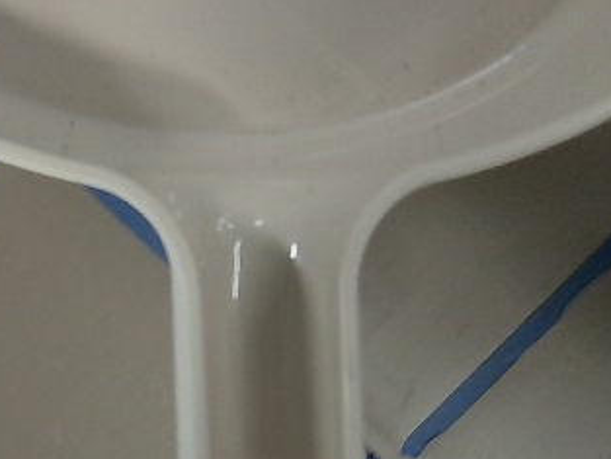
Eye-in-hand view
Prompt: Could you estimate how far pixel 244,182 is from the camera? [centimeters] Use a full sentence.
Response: The camera sees pixel 244,182 at a depth of 16.6 cm.

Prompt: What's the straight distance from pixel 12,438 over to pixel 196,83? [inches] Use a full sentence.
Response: The 3D distance between pixel 12,438 and pixel 196,83 comes to 10.9 in.

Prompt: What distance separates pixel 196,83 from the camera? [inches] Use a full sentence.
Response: Relative to the camera, pixel 196,83 sits at a depth of 8.8 in.

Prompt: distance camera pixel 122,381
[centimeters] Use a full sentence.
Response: Seen from the camera, pixel 122,381 lies at a depth of 42.5 cm.

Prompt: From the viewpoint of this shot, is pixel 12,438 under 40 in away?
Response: Yes

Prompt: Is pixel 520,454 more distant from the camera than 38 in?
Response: No

